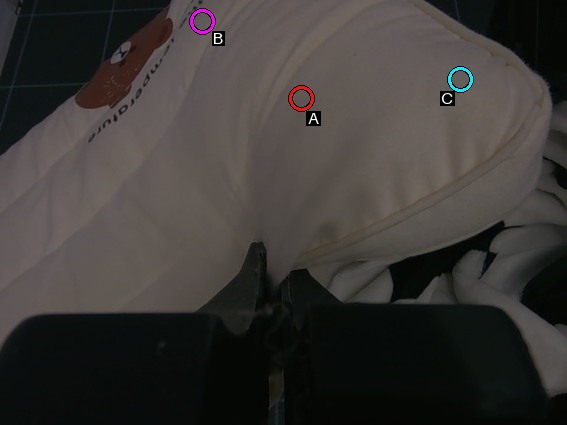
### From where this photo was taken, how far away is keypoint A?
It's roughly 0.138 m from the lens.

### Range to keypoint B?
I'd estimate 0.209 m.

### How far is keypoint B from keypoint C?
I'd say 0.163 m.

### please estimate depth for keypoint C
0.109 m.

